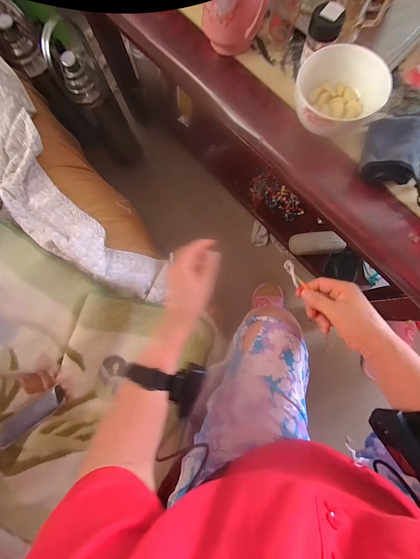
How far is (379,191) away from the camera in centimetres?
40.0

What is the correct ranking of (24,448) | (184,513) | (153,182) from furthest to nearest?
1. (153,182)
2. (24,448)
3. (184,513)

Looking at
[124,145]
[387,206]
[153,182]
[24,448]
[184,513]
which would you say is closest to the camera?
[184,513]

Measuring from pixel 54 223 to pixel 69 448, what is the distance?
418 mm

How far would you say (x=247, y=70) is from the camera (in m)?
0.47

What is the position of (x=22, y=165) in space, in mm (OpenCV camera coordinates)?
(-354, -215, 471)

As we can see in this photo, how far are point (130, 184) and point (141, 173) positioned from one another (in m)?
0.07

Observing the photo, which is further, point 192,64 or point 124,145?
point 124,145

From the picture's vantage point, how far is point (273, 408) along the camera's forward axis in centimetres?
36.8

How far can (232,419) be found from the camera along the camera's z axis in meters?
0.39

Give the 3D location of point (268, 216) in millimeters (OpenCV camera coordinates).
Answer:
(189, -202, 802)

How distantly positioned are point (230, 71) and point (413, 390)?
1.948 feet

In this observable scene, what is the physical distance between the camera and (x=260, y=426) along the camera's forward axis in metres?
0.37

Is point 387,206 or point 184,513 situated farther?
point 387,206

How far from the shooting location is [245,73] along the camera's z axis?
0.47 metres

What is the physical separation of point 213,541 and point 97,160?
3.581 feet

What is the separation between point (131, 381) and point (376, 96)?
2.032 feet

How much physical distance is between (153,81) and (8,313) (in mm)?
815

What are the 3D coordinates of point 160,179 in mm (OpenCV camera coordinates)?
(-209, -426, 1059)

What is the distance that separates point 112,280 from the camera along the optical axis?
1.491ft

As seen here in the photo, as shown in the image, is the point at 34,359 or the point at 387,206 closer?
the point at 387,206

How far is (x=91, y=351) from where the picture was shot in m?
0.45

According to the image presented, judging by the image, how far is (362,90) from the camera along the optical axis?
15.71 inches
